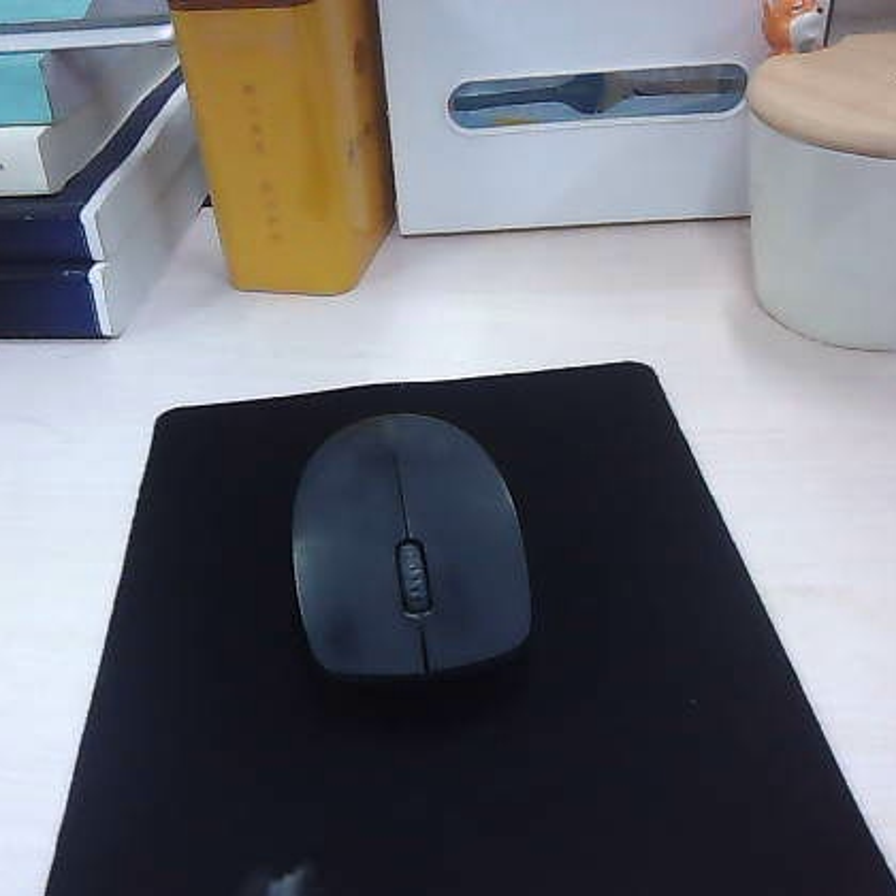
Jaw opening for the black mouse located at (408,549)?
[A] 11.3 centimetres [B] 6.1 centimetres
B

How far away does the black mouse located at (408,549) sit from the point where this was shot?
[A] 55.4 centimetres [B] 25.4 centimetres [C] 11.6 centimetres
B

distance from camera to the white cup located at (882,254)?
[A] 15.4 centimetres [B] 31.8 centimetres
B

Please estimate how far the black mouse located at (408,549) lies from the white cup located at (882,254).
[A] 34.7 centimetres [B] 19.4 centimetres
B

